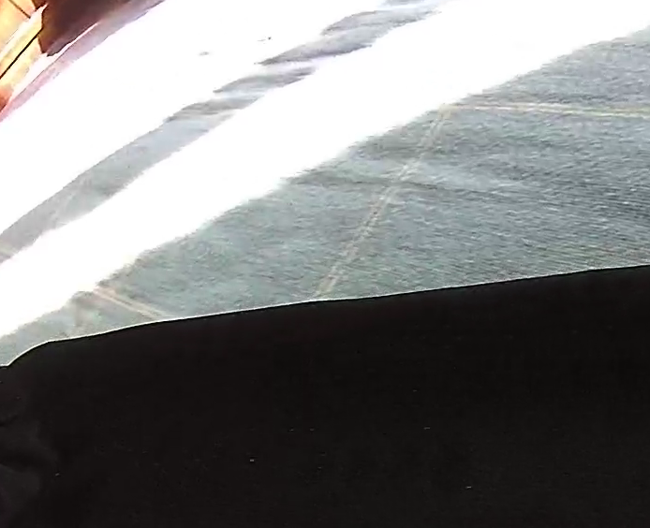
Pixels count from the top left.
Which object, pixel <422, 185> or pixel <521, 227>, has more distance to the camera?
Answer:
pixel <422, 185>
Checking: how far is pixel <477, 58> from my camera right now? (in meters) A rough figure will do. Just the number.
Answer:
0.34
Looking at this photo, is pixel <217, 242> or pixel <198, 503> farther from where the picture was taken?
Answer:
pixel <217, 242>
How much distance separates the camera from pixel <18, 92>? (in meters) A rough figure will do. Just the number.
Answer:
1.05
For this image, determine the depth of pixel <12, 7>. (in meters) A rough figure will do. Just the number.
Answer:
1.09
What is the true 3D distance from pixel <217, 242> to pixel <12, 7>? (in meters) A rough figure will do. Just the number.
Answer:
0.98
